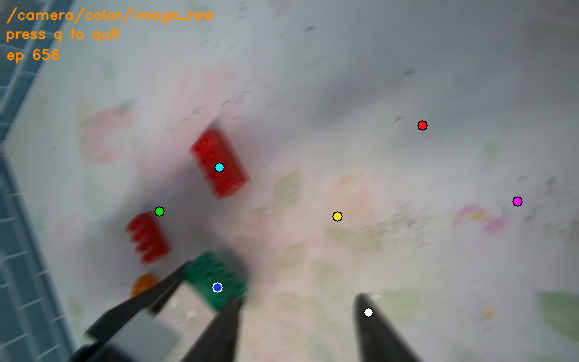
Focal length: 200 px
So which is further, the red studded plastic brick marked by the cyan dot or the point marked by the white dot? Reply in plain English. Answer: The red studded plastic brick marked by the cyan dot, it's more distant.
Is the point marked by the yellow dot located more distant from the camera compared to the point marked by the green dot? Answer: Nope
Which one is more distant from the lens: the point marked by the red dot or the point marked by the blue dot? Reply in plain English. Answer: That would be the point marked by the blue dot.
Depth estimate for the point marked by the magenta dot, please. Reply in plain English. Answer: Estimated at 14.1 centimetres.
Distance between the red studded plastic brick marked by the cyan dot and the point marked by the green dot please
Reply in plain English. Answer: I'd say 16.1 centimetres.
